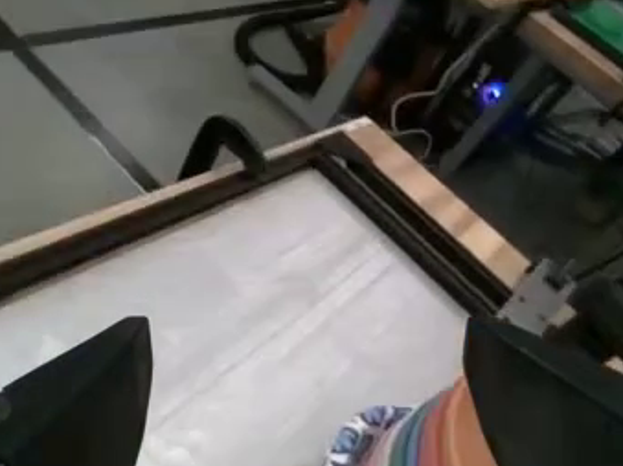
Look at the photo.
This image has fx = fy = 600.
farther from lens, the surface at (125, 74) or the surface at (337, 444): the surface at (125, 74)
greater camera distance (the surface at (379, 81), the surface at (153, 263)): the surface at (379, 81)
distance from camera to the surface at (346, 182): 0.780m
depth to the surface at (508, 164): 3.067m
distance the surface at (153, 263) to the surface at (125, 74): 1.933m
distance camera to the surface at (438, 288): 0.730m
